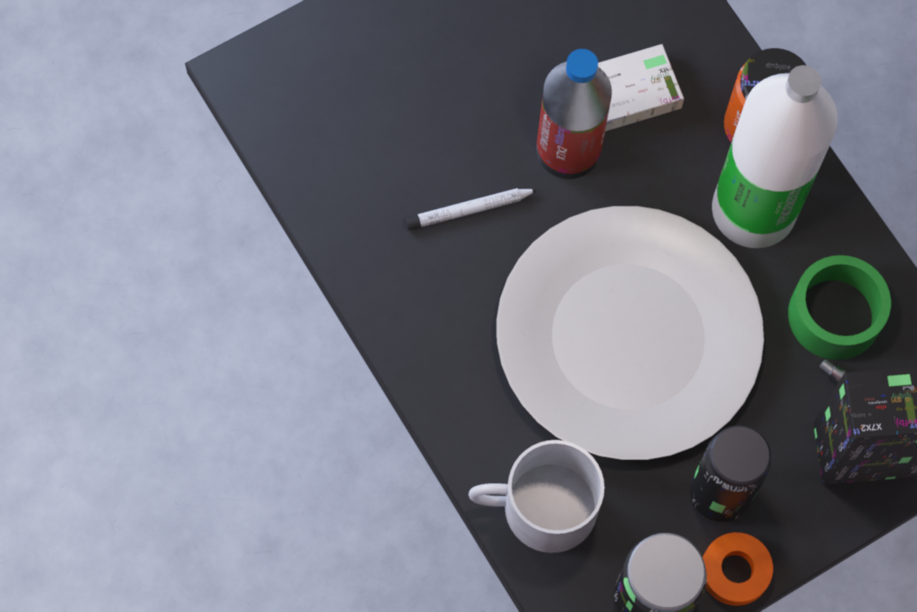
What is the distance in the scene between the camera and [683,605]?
6.466 feet

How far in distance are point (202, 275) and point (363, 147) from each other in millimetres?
913

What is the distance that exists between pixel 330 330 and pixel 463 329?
922 mm

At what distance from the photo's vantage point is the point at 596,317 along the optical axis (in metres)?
2.182

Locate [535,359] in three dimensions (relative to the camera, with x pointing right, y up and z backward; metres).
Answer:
(0.077, -0.054, -2.160)

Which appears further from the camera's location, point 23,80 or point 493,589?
point 23,80

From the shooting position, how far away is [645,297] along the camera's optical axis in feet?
7.184

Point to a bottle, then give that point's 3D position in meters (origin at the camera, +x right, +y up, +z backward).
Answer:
[774, 158], at (0.293, 0.137, -1.998)

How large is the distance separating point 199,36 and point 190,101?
10.6cm

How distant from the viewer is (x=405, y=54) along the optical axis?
7.477ft

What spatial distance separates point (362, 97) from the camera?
7.422ft

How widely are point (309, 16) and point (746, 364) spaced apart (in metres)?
0.595

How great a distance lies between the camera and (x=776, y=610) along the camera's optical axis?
2960mm

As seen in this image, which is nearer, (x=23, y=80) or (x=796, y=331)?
(x=796, y=331)

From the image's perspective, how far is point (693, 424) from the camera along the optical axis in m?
2.134

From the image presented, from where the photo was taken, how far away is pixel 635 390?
2.157m

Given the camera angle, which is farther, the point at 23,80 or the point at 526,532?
the point at 23,80

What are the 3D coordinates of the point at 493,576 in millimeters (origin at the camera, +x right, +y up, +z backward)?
(48, -373, -2970)
